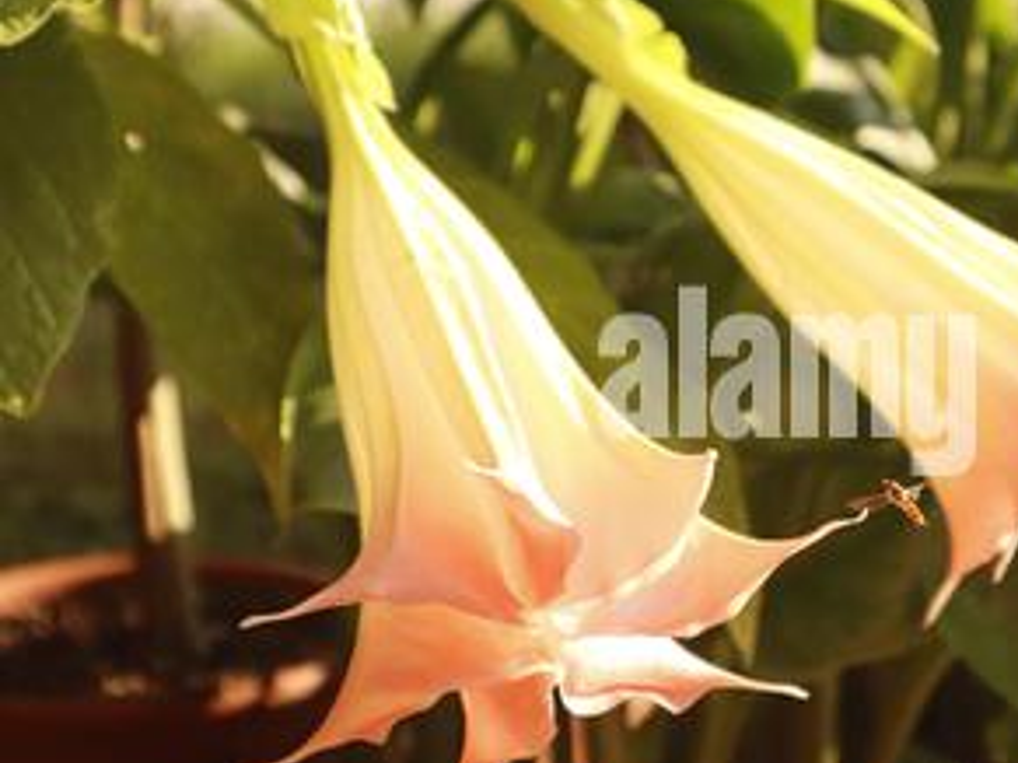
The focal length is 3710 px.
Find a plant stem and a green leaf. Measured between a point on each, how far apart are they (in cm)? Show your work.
Plant stem: at (159, 498), depth ≈ 164.9 cm
Green leaf: at (204, 246), depth ≈ 130.1 cm
Difference across the image ≈ 12.1 cm
Depth difference = 164.9 − 130.1 = 34.8 cm
Distance = √(difference across the image² + depth difference²) = √(12.1² + 34.8²) = 36.8 cm
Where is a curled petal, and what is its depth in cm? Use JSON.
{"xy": [418, 670], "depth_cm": 105.8}
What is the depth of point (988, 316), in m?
1.13
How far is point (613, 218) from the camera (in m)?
1.52
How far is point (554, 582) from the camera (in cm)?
104.1
